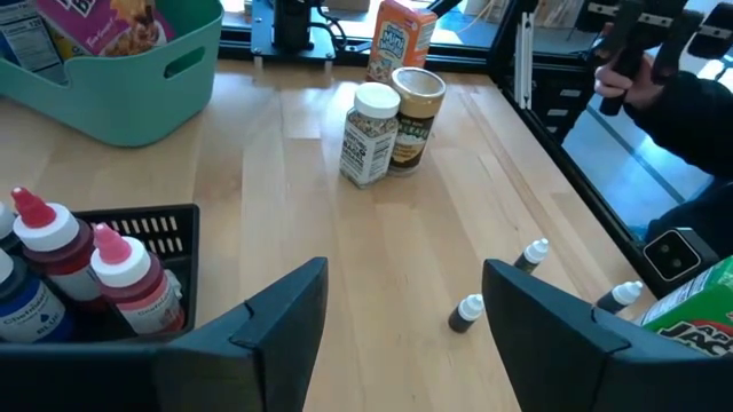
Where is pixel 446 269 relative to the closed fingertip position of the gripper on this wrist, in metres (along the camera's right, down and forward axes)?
(0.066, 0.041, 0.261)

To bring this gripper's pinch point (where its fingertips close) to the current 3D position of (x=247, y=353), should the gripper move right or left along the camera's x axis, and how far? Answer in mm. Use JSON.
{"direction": "left", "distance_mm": 29}

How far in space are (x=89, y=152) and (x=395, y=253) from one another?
34.2 cm

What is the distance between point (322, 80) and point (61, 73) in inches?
12.53

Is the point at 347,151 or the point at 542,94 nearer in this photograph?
the point at 347,151

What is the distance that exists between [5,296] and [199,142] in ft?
0.84

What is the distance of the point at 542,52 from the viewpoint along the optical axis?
73.8cm

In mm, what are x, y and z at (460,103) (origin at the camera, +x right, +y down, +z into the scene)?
(146, -170, 592)

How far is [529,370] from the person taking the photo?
7.9 cm

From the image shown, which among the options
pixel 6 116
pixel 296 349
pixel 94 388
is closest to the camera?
pixel 94 388

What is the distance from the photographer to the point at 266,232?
36.2cm

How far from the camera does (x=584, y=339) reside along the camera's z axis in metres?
0.06

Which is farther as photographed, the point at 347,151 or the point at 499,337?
the point at 347,151

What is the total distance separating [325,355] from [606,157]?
2.33 meters

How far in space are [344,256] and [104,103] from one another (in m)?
0.27

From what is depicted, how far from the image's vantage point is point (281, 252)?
1.149 feet

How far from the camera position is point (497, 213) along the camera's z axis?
1.436ft

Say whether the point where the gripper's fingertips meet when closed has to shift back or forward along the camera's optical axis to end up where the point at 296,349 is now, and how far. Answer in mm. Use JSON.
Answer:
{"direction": "back", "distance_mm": 33}

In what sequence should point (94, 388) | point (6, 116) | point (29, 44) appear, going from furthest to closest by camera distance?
point (6, 116) → point (29, 44) → point (94, 388)

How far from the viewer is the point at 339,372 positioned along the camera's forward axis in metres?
0.29

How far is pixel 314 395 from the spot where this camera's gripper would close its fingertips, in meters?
0.21

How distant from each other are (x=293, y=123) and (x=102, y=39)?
0.21 metres

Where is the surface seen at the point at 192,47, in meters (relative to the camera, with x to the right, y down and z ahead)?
(-0.183, -0.168, 0.381)

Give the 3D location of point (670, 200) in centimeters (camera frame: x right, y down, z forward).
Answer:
(158.8, -4.7, 193.5)

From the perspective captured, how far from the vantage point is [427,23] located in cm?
48.6

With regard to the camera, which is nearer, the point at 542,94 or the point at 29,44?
the point at 29,44

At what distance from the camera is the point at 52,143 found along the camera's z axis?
15.38 inches
